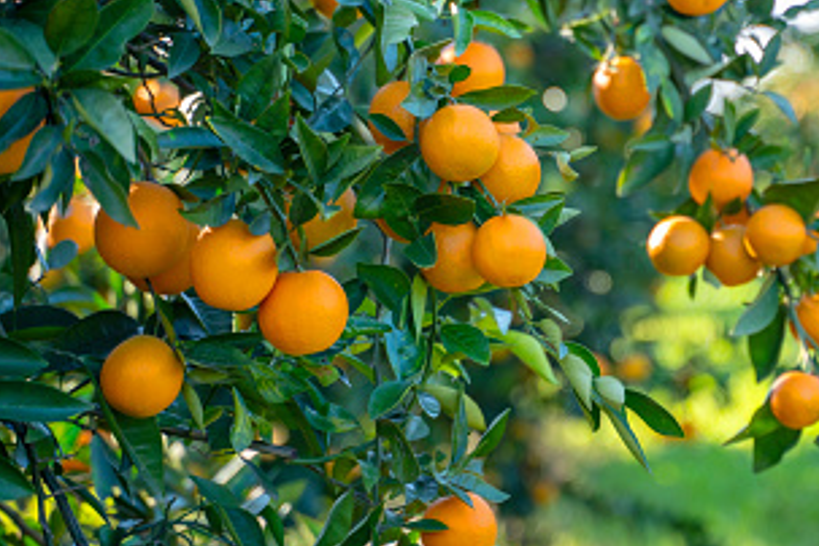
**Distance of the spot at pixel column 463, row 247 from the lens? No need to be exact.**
Approx. 1170 millimeters.

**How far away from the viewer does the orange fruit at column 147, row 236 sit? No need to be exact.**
Approx. 1106 millimeters.

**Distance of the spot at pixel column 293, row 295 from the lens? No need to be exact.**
Approx. 1119 millimeters.

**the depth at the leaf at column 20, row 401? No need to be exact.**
Approx. 1078 millimeters.

